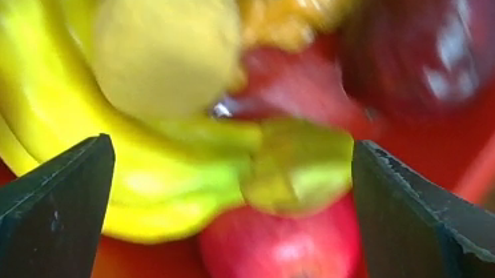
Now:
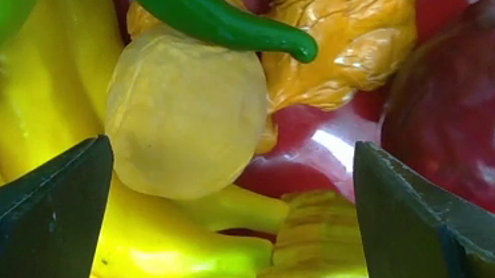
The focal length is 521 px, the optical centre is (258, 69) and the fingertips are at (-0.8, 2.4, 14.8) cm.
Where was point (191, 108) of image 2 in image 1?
[177, 27]
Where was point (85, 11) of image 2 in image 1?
out of view
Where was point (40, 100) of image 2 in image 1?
[34, 23]
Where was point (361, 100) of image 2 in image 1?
[320, 43]
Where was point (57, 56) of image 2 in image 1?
out of view
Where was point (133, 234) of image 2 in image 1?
[123, 155]
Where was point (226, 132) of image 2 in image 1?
[208, 49]
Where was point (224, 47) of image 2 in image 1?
out of view
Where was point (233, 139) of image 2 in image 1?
[214, 56]
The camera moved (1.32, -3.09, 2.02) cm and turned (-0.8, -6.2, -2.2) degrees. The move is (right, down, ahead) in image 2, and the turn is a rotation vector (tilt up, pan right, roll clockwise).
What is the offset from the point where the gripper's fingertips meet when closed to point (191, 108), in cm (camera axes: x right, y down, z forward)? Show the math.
Same point in image 1: (177, 27)
Lens distortion: small
Corrected for the turn = (177, 27) rotated by (0.8, 6.2, 2.2) degrees = (236, 18)
Parallax in y = 18 - 108 = -90 px
Pixels from centre = 18 - 69 = -51 px
Depth = (focal length * move down - pixels from centre * move ahead) / parallax = (521 * (-3.09) - (-51) * 2.02) / (-90) = (-1609.89 - (-103.02)) / (-90) = -1506.87 / (-90) = 16.7 cm
Right of the camera = (x - centre x) * depth / focal length = (191 - 258) * 16.7 / 521 = -2.1 cm
Down from the camera = (y - centre y) * depth / focal length = (108 - 69) * 16.7 / 521 = 1.3 cm
Offset = (right, down, depth) - fingertips = (-2.1, 1.3, 16.7) - (-0.8, 2.4, 14.8) = (-1.3, -1.1, 1.9) cm
Would the fingertips close on that exact spot? no
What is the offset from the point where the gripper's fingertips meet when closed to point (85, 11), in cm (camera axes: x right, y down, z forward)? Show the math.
Same point in image 1: out of view, so can't triangulate
Estimated depth ≈ 19.1 cm
Right of the camera = (x - centre x) * depth / focal length = (85 - 258) * 19.1 / 521 = -6.3 cm
Down from the camera = (y - centre y) * depth / focal length = (11 - 69) * 19.1 / 521 = -2.1 cm
Offset = (right, down, depth) - fingertips = (-6.3, -2.1, 19.1) - (-0.8, 2.4, 14.8) = (-5.5, -4.5, 4.3) cm
Would the fingertips close on that exact spot? no
